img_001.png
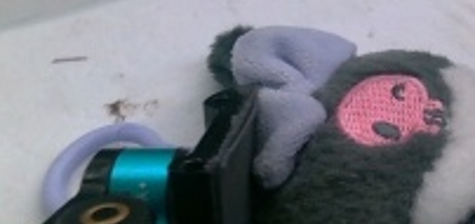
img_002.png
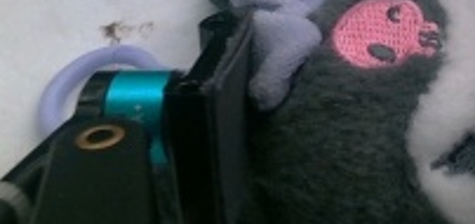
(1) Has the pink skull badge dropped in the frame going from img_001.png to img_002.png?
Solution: No
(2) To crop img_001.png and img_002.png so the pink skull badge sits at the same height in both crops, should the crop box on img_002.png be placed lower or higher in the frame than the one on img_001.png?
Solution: Higher
